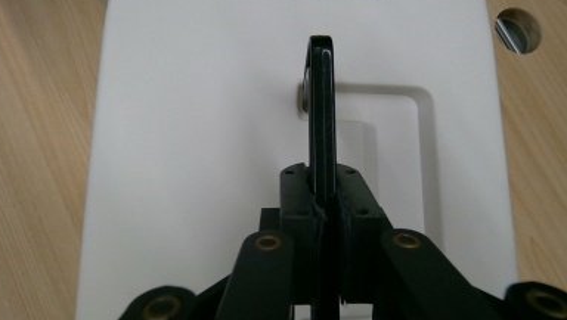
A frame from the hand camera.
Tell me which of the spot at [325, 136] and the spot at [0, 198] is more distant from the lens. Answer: My answer is the spot at [0, 198].
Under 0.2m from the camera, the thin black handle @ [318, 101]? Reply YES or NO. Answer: YES
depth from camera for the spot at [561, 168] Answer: Its depth is about 0.279m.
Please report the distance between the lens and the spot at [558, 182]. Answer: Its depth is about 0.276m.
